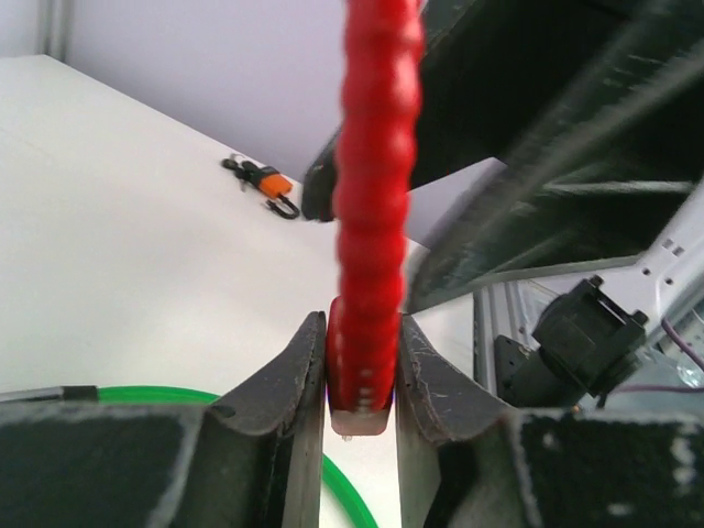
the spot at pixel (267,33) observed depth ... 66.4 centimetres
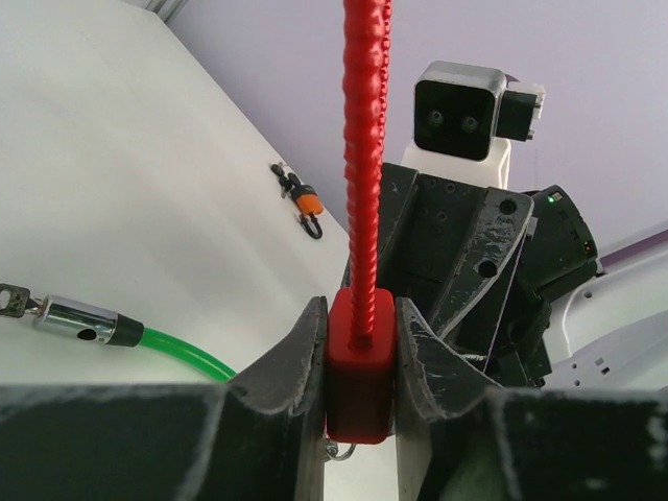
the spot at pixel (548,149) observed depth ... 65.6 centimetres
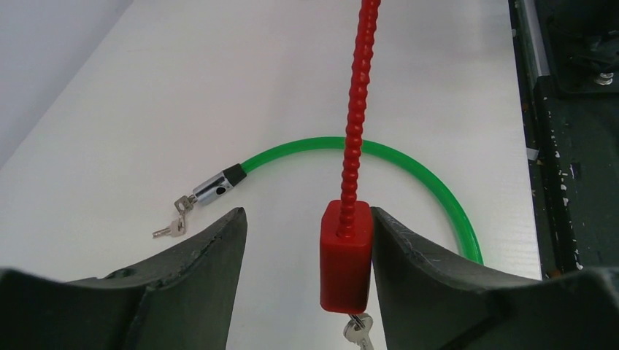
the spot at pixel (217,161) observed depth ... 37.5 centimetres
